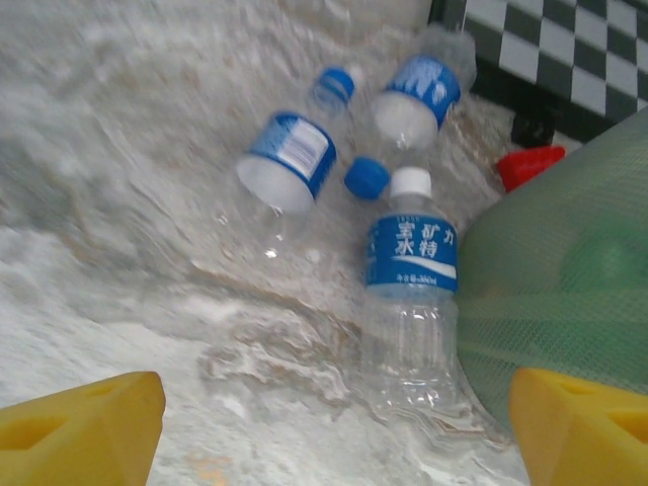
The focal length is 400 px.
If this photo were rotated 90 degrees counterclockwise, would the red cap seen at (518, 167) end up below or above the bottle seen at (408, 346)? Above
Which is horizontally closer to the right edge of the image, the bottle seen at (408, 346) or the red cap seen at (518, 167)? The red cap
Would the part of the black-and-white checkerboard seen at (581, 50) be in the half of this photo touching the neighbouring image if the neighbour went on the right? Yes
